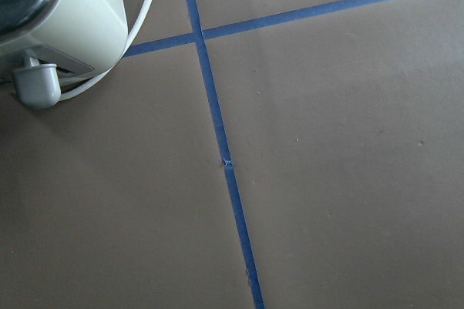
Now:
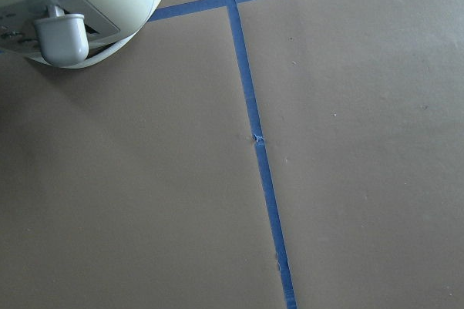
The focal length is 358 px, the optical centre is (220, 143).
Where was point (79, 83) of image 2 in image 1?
[59, 114]
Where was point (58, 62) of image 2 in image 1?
[33, 105]
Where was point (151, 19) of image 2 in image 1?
[125, 55]
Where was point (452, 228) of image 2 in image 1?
[410, 243]
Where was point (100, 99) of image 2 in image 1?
[79, 128]
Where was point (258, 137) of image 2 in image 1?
[227, 161]
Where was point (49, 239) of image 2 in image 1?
[32, 260]
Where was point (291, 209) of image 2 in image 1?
[259, 228]
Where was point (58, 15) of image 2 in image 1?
[32, 65]
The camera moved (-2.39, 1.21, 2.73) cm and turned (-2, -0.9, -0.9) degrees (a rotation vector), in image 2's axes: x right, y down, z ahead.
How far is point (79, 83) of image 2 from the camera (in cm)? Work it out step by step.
In image 1: (59, 114)
Lens distortion: small
Corrected for the turn = (59, 114) rotated by (2, 0.9, 0.9) degrees = (66, 99)
Parallax in y = 99 − 83 = 16 px
Pixels from centre = 99 − 143 = -44 px
Depth = (focal length × move down − pixels from centre × move ahead) / parallax = (358 × 1.21 − (-44) × 2.73) / 16 = (433.18 − (-120.12)) / 16 = 553.3 / 16 = 34.6 cm
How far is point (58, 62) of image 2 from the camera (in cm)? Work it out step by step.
In image 1: (33, 105)
Lens distortion: small
Corrected for the turn = (33, 105) rotated by (2, 0.9, 0.9) degrees = (40, 90)
Parallax in y = 90 − 62 = 28 px
Pixels from centre = 90 − 143 = -53 px
Depth = (focal length × move down − pixels from centre × move ahead) / parallax = (358 × 1.21 − (-53) × 2.73) / 28 = (433.18 − (-144.69)) / 28 = 577.87 / 28 = 20.6 cm
